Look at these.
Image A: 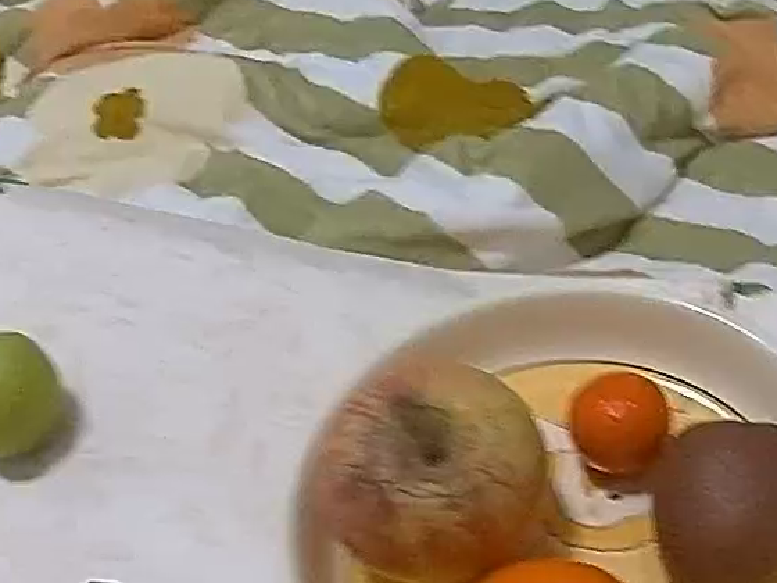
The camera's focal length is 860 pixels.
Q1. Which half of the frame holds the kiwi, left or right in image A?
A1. Right.

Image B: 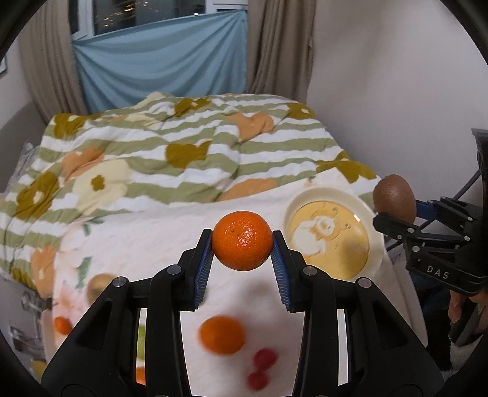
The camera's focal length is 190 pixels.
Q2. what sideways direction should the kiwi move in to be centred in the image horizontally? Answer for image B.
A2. Left.

